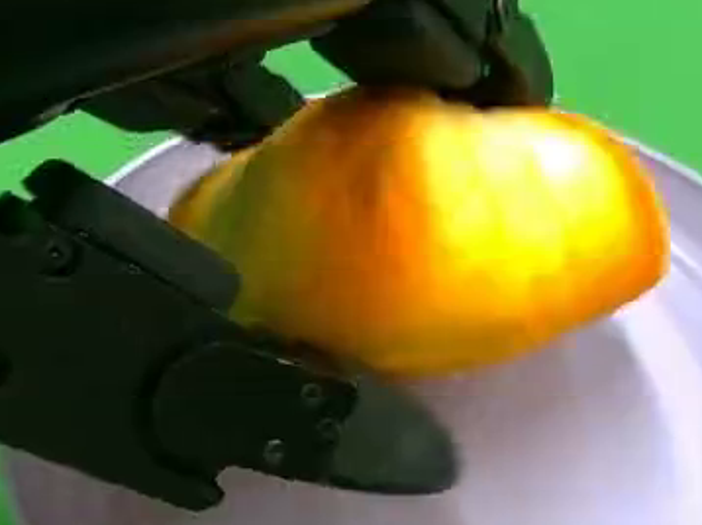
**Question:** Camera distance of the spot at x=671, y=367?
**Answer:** approx. 20 cm

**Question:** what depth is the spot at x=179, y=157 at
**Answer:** approx. 22 cm

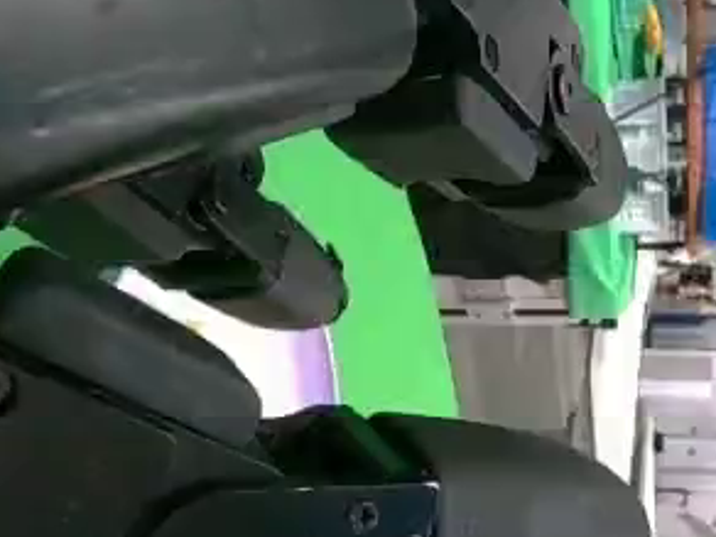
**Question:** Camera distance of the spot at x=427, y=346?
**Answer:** approx. 68 cm

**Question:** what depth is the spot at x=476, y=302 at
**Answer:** approx. 123 cm

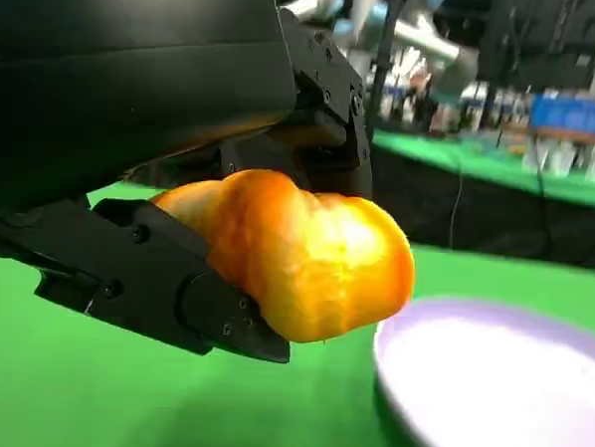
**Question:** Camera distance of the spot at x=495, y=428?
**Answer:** approx. 21 cm

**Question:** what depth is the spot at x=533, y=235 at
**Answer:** approx. 90 cm

